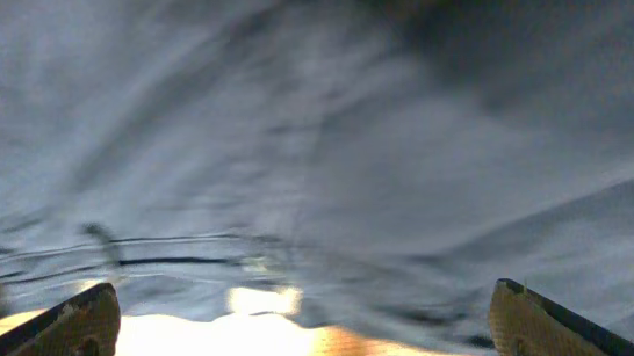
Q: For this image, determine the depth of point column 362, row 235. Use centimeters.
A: The distance between the lens and point column 362, row 235 is 22.9 cm.
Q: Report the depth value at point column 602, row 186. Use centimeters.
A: Measured from the camera, point column 602, row 186 is 21.4 cm away.
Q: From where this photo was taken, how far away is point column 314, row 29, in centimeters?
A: In this image, the depth of point column 314, row 29 is roughly 18.6 cm.
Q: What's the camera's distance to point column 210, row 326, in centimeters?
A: The camera sees point column 210, row 326 at a depth of 25.5 cm.
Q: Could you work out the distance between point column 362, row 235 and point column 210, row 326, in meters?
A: The straight-line distance between point column 362, row 235 and point column 210, row 326 is 0.123 m.
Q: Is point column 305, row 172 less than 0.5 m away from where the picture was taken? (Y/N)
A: Y.
